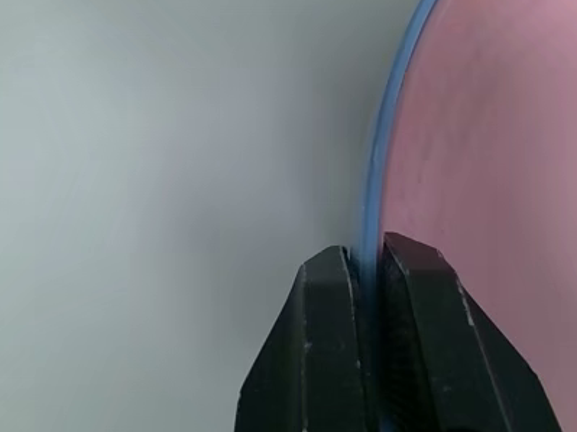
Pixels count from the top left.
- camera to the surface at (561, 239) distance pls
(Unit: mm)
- I'd estimate 133 millimeters.
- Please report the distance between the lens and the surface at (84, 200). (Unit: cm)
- I'd estimate 14.3 centimeters.
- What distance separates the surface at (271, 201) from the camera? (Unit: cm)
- I'd estimate 15.4 centimeters.
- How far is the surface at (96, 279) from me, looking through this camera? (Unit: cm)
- Looks like 14.1 centimeters.
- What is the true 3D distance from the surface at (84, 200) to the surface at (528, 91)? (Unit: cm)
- Roughly 10.9 centimeters in a straight line.
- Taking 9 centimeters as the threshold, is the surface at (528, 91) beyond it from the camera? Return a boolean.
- True
